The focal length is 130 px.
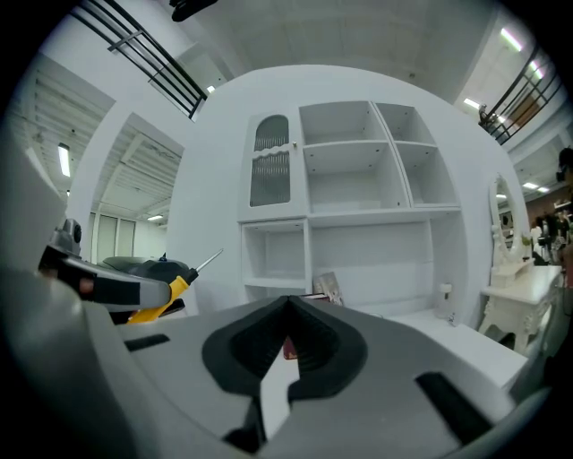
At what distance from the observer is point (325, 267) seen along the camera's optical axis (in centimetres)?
70.2

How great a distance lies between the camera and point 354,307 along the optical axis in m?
0.625

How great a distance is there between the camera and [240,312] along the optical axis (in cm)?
7.6

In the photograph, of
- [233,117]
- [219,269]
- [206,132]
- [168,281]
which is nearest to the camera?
[168,281]

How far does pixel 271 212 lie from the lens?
1.752 feet

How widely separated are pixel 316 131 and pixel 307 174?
0.403 meters

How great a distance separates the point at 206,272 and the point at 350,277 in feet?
3.231

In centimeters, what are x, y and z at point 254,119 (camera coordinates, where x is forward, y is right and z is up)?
(65.8, -20.3, 64.7)

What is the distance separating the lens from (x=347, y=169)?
2.339ft

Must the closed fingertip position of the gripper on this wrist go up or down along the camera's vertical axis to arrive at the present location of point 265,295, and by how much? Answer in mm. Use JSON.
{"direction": "down", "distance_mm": 329}

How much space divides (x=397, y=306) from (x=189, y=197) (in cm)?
176.1

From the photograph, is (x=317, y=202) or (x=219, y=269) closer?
(x=317, y=202)

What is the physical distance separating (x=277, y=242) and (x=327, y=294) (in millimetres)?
393

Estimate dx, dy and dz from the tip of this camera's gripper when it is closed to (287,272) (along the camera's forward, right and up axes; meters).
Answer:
(0.635, 0.000, -0.190)

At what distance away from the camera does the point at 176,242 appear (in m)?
1.050

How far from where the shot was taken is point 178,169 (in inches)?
48.88

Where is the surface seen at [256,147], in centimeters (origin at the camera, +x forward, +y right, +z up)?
(61.5, -16.5, 41.4)

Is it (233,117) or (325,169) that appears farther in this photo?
(233,117)

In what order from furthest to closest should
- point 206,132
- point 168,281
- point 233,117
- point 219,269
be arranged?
point 206,132 → point 233,117 → point 219,269 → point 168,281

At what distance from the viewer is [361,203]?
0.694 meters

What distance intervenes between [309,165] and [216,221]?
2.482 ft

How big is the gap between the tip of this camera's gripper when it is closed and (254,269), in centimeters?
57.2

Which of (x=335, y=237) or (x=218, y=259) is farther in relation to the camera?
(x=218, y=259)

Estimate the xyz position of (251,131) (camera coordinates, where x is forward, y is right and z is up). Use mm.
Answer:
(646, -212, 547)

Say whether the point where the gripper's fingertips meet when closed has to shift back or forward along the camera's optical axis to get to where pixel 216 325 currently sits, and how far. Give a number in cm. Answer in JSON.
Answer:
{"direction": "back", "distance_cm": 4.8}

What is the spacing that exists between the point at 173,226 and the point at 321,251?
1392 millimetres

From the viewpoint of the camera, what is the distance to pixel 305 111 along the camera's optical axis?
2.064ft
